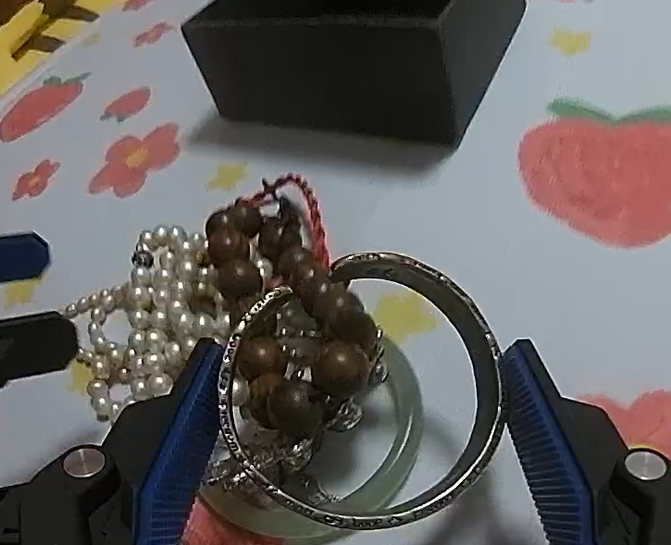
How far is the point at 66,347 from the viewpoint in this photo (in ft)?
0.495

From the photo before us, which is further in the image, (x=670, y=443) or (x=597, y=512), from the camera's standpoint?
(x=670, y=443)

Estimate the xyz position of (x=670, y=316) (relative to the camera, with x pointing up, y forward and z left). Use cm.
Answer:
(-1.6, 15.1, -10.1)

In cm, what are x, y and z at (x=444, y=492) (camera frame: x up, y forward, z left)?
(-4.6, 11.1, -2.2)

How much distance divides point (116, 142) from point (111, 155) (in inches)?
0.44

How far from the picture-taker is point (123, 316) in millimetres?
212

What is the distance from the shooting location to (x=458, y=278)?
0.183 meters

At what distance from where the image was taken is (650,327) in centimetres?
15.2

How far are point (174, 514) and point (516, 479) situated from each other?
0.301 ft

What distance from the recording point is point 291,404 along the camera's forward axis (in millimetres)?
125

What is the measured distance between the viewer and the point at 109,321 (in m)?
0.212

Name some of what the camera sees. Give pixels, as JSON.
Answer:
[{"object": "brown bead bracelet", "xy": [341, 368]}, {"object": "pale green bangle", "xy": [415, 434]}, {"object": "silver bangle", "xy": [475, 355]}]

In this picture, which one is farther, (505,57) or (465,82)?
(505,57)

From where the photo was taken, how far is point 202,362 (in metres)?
0.113

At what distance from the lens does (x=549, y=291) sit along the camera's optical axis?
17.0 centimetres

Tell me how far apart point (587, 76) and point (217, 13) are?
0.180 m

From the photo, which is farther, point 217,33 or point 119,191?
point 119,191

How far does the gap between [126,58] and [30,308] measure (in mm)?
230
